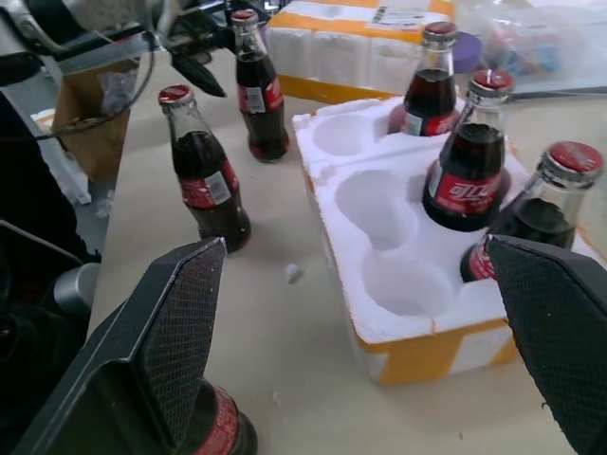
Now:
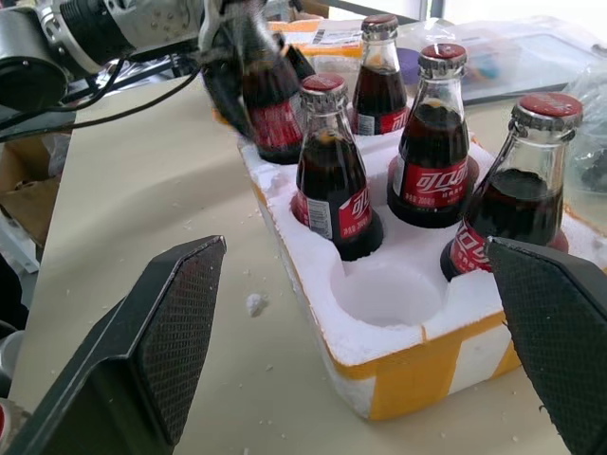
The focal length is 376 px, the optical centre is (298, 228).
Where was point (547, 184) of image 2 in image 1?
[561, 219]
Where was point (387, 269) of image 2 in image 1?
[412, 263]
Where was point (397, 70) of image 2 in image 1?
[451, 75]
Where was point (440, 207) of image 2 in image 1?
[468, 213]
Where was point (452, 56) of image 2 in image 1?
[500, 86]
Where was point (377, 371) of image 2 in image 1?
[390, 349]
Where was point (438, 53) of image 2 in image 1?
[489, 82]
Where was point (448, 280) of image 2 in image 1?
[463, 282]
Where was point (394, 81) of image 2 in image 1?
[446, 86]
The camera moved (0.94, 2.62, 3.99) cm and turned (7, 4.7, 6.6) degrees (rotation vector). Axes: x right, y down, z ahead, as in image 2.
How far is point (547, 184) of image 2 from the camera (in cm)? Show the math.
Same point in image 1: (561, 219)
Lens distortion: small
Without the rotation = (561, 219) rotated by (-7, -4.7, -6.6) degrees = (517, 237)
Parallax in y = 237 - 184 = 53 px
Pixels from centre = 237 - 228 = 9 px
Depth = (focal length × move down - pixels from centre × move ahead) / parallax = (376 × 2.62 - 9 × 3.99) / 53 = (985.12 - 35.91) / 53 = 949.21 / 53 = 17.9 cm
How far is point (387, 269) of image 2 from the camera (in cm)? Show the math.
Same point in image 1: (412, 263)
Lens distortion: small
Without the rotation = (412, 263) rotated by (-7, -4.7, -6.6) degrees = (387, 297)
Parallax in y = 297 - 269 = 28 px
Pixels from centre = 297 - 228 = 69 px
Depth = (focal length × move down - pixels from centre × move ahead) / parallax = (376 × 2.62 - 69 × 3.99) / 28 = (985.12 - 275.31) / 28 = 709.81 / 28 = 25.4 cm
